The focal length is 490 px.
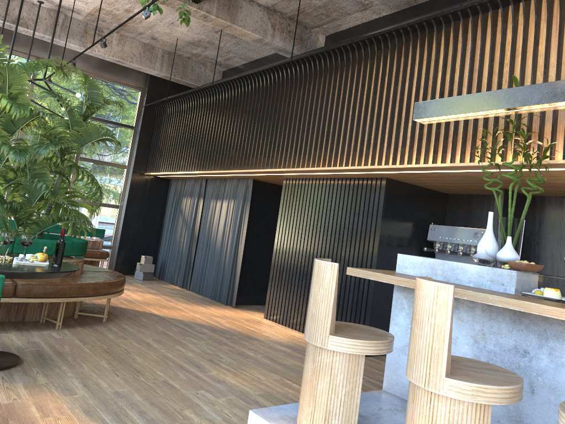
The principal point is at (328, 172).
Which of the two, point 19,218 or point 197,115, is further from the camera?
point 197,115

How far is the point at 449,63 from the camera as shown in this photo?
15.6 feet

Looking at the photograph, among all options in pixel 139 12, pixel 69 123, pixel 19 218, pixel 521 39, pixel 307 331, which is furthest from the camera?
pixel 69 123

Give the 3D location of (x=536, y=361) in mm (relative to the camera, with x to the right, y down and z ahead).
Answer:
(1265, 1151, 2984)

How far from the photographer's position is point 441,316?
7.31 ft

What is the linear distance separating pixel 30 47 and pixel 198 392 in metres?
6.84

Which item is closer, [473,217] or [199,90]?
[473,217]

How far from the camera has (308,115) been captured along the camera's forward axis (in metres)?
6.21

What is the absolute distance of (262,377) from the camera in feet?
13.8

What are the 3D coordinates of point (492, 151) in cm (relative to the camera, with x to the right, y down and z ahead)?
(129, -17, 387)

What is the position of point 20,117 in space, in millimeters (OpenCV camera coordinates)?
(-3238, -582, 5139)

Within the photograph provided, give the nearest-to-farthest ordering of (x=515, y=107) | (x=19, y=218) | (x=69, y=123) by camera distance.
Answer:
(x=515, y=107)
(x=19, y=218)
(x=69, y=123)

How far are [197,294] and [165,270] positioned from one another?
5.10 feet

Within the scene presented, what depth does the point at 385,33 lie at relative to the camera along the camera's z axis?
5234mm

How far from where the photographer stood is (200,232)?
878 centimetres

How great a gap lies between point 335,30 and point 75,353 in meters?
5.58

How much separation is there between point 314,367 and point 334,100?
12.1 ft

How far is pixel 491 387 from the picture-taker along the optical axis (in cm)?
213

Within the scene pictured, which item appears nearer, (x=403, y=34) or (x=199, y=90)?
(x=403, y=34)

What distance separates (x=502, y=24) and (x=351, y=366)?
3.16m

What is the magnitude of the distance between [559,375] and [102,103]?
5.83 meters

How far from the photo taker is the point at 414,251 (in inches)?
237

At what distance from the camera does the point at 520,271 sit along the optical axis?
317 centimetres
